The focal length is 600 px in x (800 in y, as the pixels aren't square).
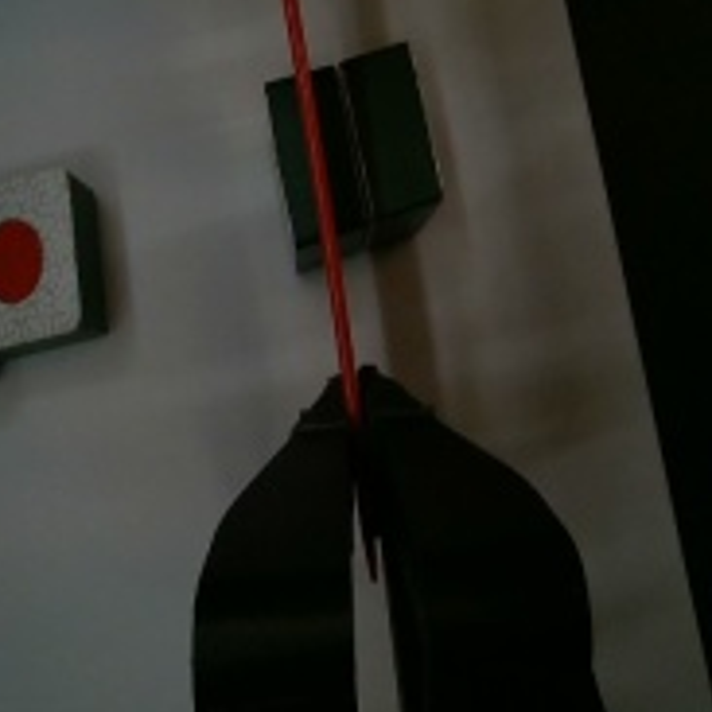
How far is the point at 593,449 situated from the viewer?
20.0 centimetres

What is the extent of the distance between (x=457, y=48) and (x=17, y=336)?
0.16 metres

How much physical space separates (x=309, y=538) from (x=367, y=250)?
0.12 metres

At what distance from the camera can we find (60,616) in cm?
19.5

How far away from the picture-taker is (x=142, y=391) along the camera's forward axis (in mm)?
199

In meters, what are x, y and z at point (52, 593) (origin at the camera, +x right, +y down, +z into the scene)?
(-0.099, 0.058, 0.195)

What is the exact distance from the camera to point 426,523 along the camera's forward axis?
0.09 metres

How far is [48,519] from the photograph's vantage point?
0.644ft

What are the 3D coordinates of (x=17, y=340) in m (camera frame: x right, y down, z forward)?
(-0.104, -0.004, 0.182)

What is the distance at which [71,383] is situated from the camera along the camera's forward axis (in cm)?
19.8

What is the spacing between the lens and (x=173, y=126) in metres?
0.20

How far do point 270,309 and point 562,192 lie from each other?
0.10 m

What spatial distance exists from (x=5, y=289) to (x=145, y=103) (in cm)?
6.6

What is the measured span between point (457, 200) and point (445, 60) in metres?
0.04

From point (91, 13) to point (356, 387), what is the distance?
0.511 feet

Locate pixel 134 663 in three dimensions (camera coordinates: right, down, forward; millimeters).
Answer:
(-71, 74, 195)

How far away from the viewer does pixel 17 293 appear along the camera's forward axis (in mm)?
182

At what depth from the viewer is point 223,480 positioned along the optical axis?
0.20m
